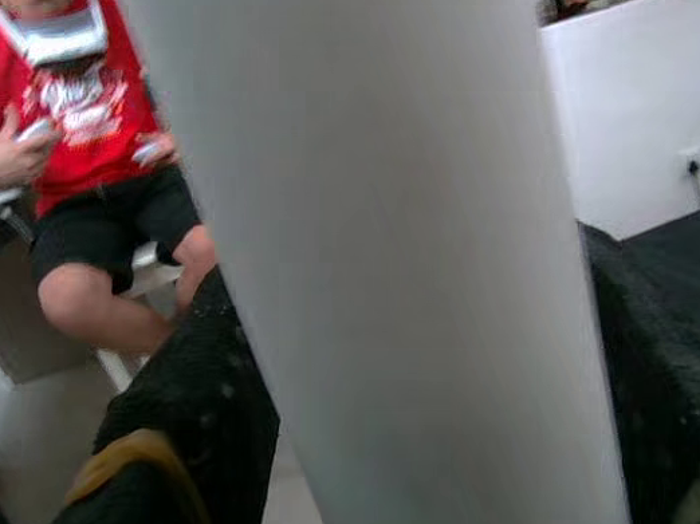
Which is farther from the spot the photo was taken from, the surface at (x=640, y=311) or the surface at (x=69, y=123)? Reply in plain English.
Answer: The surface at (x=69, y=123) is the more distant one.
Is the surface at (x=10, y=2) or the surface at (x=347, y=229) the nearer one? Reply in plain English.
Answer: Going with the surface at (x=347, y=229).
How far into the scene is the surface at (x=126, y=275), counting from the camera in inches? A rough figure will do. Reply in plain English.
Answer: About 40 inches from the camera.
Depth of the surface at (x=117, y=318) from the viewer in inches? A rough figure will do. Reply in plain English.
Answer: Approximately 38 inches.
